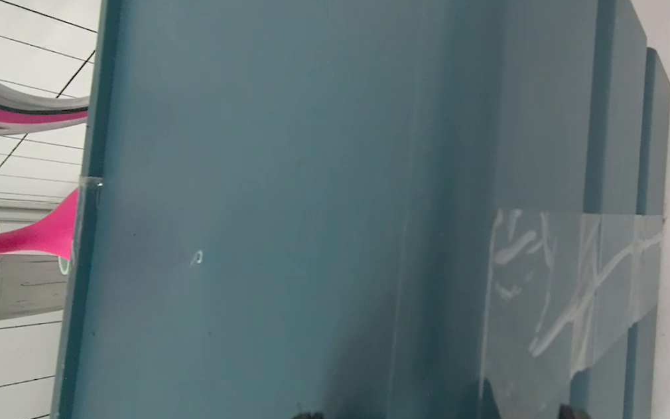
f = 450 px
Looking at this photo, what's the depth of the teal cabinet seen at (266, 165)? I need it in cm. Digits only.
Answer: 13.3
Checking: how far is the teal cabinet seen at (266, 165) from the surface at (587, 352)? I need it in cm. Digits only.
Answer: 11.2
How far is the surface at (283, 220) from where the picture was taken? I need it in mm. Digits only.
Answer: 126
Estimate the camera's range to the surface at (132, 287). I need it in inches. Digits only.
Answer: 7.4
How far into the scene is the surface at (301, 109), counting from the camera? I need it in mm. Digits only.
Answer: 123
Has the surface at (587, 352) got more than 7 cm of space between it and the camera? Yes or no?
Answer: Yes.
